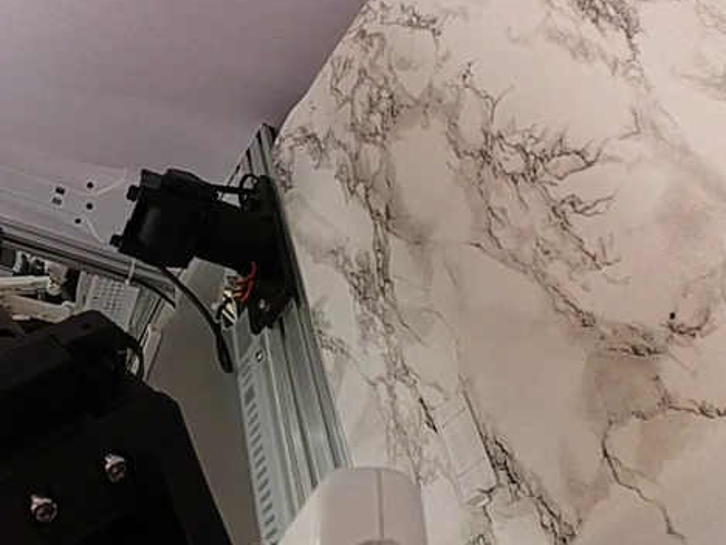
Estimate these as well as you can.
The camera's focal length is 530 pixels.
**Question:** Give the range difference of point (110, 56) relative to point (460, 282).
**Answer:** 25.8 cm

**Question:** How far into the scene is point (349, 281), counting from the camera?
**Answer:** 39.8 cm

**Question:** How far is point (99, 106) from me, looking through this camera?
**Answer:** 59.8 cm

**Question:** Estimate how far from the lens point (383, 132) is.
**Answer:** 42.4 cm

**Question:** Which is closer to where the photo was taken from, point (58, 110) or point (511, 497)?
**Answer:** Point (511, 497)

